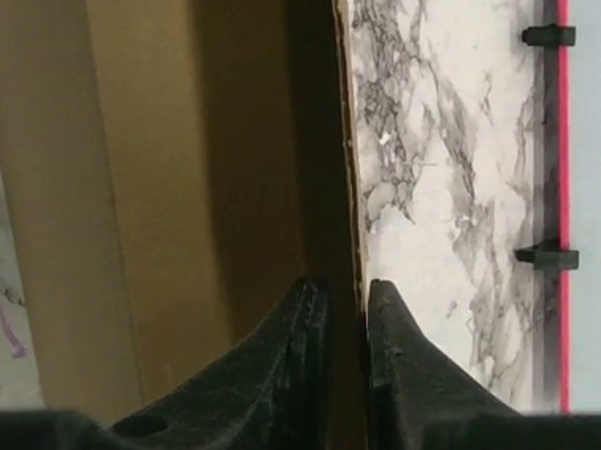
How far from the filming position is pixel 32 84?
0.209 m

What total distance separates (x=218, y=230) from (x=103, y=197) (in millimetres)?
27

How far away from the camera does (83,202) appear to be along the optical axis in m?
0.178

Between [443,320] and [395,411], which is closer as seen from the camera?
[395,411]

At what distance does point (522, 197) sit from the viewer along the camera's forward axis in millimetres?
474

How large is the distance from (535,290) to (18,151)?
370 millimetres

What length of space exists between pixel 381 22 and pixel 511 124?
0.415 feet

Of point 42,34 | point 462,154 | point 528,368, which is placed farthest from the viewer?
point 528,368

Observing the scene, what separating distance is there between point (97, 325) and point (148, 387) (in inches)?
1.44

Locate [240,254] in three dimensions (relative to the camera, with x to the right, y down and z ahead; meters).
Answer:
(-0.013, 0.006, 0.157)

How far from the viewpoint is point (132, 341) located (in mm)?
162

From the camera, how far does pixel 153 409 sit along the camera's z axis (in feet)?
0.263

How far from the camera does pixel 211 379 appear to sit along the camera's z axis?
3.56 inches

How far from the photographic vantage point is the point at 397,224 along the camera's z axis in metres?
0.421

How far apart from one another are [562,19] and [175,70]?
1.199 ft

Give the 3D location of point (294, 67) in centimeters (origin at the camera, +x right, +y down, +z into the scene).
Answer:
(-0.1, -3.4, 14.6)

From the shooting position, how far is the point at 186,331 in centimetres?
16.0

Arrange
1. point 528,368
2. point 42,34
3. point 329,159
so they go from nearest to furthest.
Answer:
point 329,159 → point 42,34 → point 528,368

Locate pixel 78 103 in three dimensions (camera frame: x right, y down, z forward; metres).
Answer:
(-0.051, -0.028, 0.163)

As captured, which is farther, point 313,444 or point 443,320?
point 443,320

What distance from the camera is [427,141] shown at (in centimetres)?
42.3

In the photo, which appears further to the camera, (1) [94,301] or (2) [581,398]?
(2) [581,398]

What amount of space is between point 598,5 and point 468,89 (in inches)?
4.02
